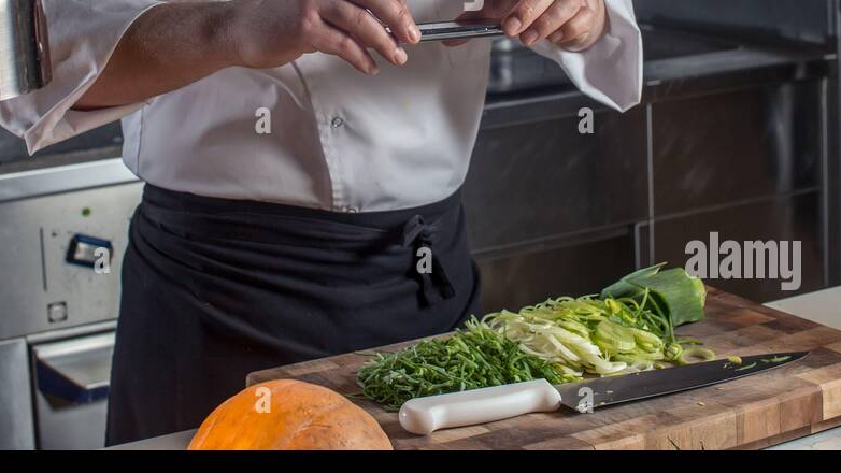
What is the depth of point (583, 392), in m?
1.35
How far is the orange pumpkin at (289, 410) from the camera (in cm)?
118.7
